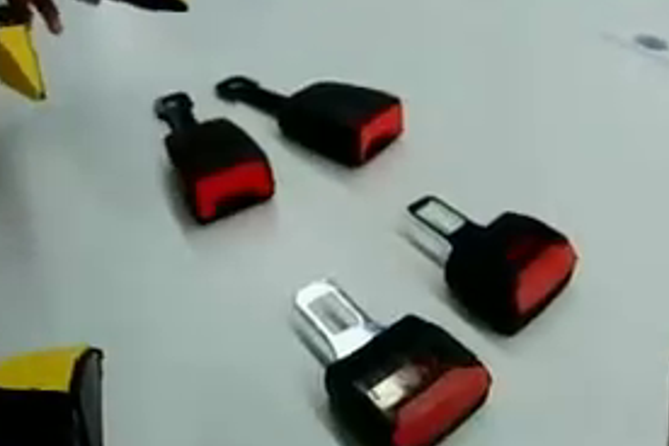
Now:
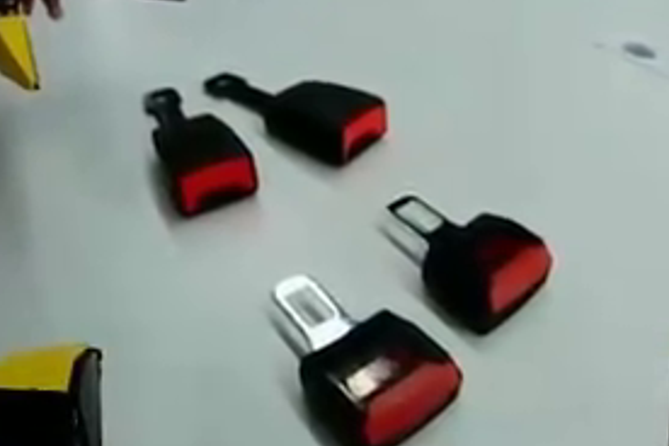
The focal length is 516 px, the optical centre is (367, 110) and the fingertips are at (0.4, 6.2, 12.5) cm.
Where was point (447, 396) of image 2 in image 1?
[476, 401]
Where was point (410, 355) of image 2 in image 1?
[438, 360]
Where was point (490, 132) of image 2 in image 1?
[506, 128]
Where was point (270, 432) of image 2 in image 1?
[291, 439]
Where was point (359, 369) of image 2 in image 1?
[387, 376]
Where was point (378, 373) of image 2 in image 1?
[406, 380]
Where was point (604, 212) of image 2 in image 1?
[623, 207]
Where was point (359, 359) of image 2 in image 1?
[386, 366]
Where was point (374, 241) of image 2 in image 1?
[394, 243]
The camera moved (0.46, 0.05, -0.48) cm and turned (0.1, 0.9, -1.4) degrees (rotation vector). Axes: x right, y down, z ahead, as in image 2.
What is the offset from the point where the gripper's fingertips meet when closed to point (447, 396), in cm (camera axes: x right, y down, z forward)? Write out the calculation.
Match in image 1: (476, 401)
Lens distortion: too large to triangulate
Depth by eye ≈ 17.5 cm
Right of the camera ≈ 3.1 cm
Down from the camera ≈ 11.0 cm
From the fingertips = (right, down, depth) − fingertips = (3.1, 11.0, 17.5) − (0.4, 6.2, 12.5) = (2.7, 4.8, 5.0) cm
Between the fingers? no
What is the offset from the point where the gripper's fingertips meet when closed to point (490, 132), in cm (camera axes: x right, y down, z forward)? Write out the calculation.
Match in image 1: (506, 128)
Lens distortion: small
Without the rotation = (506, 128) rotated by (-0.1, -0.9, 1.4) degrees = (497, 132)
Parallax in x = 497 − 490 = 7 px, too small to triangulate
Depth by eye ≈ 36.5 cm
Right of the camera ≈ 8.9 cm
Down from the camera ≈ 1.6 cm
From the fingertips = (right, down, depth) − fingertips = (8.9, 1.6, 36.5) − (0.4, 6.2, 12.5) = (8.5, -4.6, 24.0) cm
Between the fingers? no
